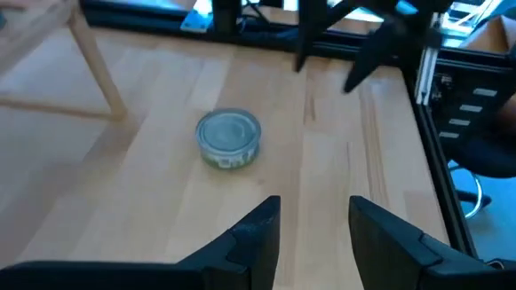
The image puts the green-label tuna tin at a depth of 375 mm.
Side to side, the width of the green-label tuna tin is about 80 mm.
